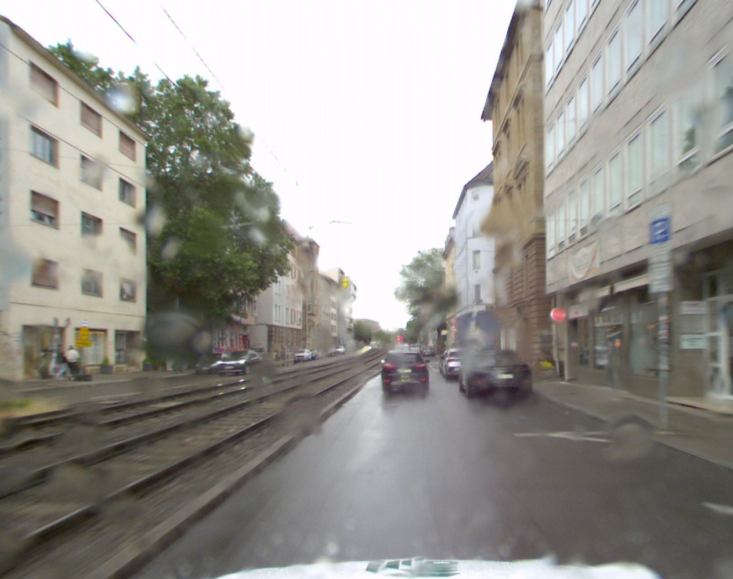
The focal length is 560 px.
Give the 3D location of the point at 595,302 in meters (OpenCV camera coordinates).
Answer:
(7.89, 0.46, 18.80)

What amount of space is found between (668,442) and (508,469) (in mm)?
2963

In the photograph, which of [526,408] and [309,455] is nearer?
[309,455]

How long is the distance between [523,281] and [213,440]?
22241 millimetres

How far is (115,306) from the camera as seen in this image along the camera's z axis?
123 ft

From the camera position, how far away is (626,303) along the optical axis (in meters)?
16.0

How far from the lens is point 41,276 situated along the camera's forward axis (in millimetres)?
30292

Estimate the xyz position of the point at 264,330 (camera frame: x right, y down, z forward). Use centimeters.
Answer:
(-1229, 529, 7064)

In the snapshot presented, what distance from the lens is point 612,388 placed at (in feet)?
51.2

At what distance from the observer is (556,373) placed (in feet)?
81.6

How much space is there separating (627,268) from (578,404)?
5.01 meters

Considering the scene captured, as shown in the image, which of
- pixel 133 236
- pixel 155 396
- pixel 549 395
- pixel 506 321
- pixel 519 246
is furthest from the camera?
pixel 133 236

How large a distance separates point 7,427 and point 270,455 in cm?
714

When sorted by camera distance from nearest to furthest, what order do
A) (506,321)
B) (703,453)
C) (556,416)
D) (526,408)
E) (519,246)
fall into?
(703,453) < (556,416) < (526,408) < (519,246) < (506,321)

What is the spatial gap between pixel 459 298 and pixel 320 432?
56519mm

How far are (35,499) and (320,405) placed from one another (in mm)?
8665

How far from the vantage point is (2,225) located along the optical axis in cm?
2789

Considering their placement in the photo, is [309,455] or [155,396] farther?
[155,396]

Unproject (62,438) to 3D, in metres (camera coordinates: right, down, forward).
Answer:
(-5.13, 2.55, 9.76)

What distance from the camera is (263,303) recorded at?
7092 cm

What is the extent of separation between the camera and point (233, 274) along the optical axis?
4525cm

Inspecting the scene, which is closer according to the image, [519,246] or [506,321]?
[519,246]

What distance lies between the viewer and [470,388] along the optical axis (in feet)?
54.1
